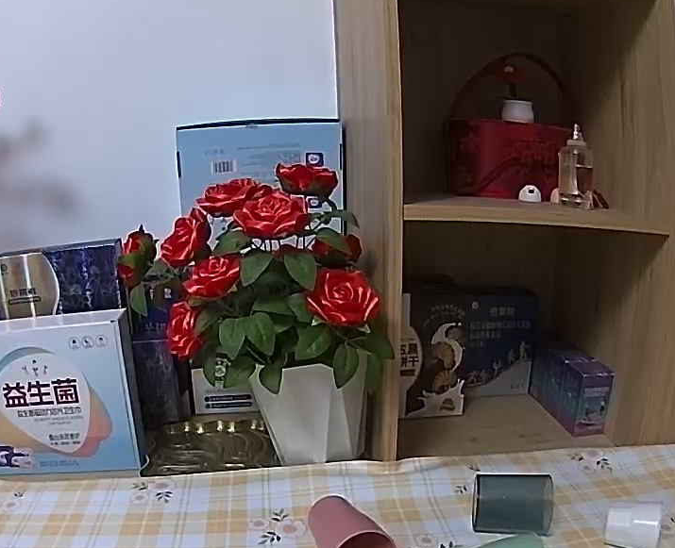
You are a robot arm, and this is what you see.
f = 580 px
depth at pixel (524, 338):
1056 mm
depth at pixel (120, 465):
791 mm
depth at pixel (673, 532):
590 mm
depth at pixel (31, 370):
742 mm
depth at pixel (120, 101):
969 mm
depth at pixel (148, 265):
757 mm
